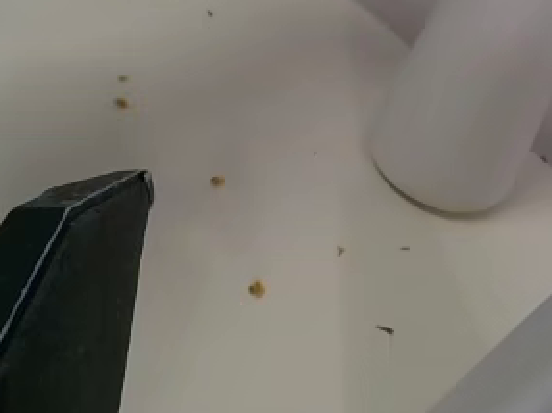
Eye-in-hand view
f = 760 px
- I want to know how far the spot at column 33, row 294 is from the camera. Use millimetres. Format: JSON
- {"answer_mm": 68}
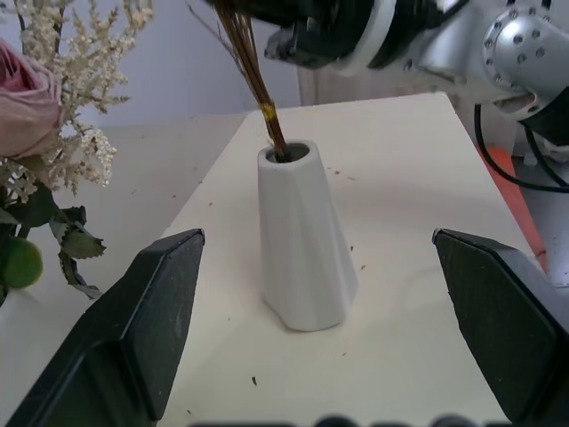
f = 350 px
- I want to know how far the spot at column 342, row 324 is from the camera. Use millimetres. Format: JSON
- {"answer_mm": 284}
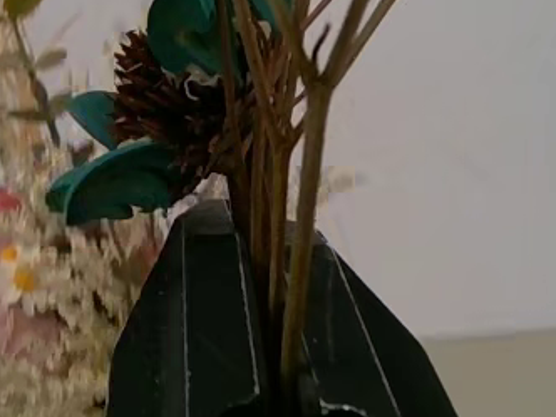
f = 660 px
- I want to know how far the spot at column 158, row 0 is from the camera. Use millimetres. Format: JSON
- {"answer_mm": 90}
